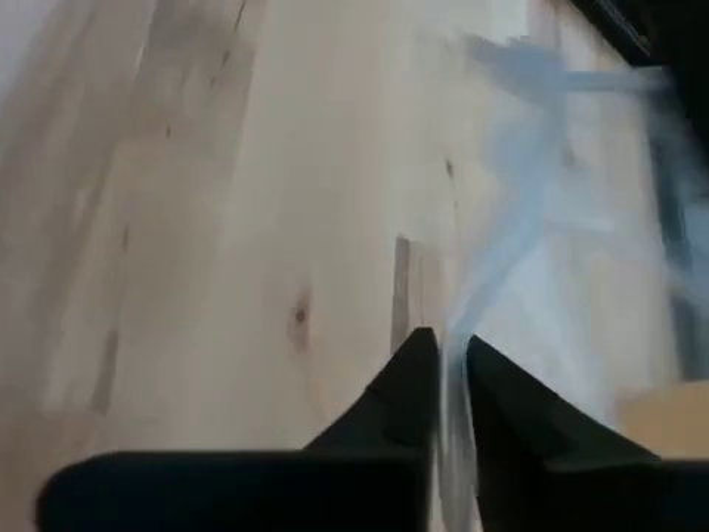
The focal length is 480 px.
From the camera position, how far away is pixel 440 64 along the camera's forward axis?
1.011 feet

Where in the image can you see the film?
(455, 328)

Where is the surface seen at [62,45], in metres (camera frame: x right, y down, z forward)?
(-0.103, -0.079, 0.181)

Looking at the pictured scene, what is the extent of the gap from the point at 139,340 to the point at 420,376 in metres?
0.127

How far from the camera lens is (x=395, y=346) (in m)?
0.235

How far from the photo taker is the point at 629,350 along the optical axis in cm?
37.7

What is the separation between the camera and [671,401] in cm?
30.7

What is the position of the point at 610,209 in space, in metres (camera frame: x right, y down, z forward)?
(0.234, -0.052, 0.411)

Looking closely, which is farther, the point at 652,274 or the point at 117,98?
the point at 652,274

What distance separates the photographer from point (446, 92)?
1.003ft

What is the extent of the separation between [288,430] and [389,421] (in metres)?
0.142

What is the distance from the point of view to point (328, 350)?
0.214 metres

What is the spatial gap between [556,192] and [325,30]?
8.39 inches

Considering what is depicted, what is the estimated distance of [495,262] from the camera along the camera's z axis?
296 millimetres

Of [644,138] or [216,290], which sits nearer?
[216,290]

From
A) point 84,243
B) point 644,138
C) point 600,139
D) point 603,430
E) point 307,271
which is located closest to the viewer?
point 603,430

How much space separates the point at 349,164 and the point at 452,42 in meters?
0.146

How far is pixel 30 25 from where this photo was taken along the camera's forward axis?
176mm
